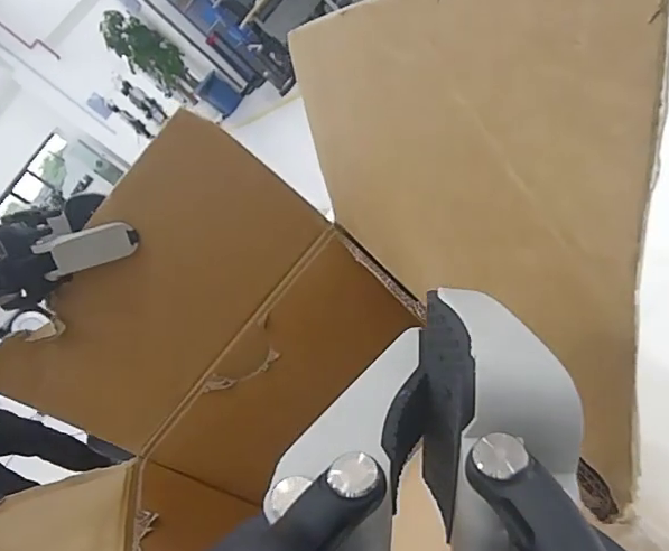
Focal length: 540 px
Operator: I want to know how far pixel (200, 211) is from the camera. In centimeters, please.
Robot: 34.9 cm or so.
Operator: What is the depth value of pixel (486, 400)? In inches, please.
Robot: About 3.5 in.
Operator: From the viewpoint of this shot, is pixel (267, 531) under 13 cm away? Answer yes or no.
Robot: Yes
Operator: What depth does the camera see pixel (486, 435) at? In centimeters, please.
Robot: The camera is 8.3 cm from pixel (486, 435).
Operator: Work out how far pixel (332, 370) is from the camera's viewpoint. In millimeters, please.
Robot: The camera is 387 mm from pixel (332, 370).
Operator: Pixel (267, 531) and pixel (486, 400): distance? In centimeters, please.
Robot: My estimate is 4.1 cm.
